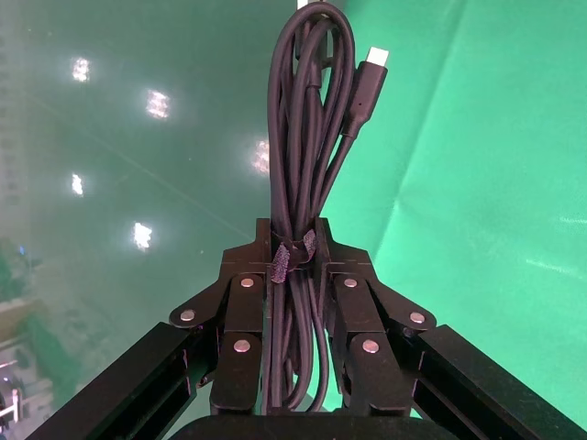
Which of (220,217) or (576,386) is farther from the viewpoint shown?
(220,217)

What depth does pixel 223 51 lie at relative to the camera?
475 mm

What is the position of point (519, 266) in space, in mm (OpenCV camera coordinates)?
(195, 40, 354)

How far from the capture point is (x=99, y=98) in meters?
0.641

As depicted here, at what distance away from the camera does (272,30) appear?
1.414ft

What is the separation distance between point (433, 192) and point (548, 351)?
17.0 centimetres

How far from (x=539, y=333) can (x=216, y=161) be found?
396 millimetres

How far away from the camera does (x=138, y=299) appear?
715 mm

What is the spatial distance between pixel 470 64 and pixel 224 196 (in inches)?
12.57

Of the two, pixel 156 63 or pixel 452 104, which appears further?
pixel 156 63

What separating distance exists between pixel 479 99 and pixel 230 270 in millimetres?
299

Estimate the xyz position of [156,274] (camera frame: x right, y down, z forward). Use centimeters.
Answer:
(-23.1, 9.2, 65.7)

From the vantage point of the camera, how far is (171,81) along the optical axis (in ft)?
1.754

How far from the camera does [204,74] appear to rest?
1.641ft

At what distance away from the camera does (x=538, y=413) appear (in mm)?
81

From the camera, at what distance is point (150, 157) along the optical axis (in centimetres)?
59.6

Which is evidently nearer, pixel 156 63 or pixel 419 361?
pixel 419 361
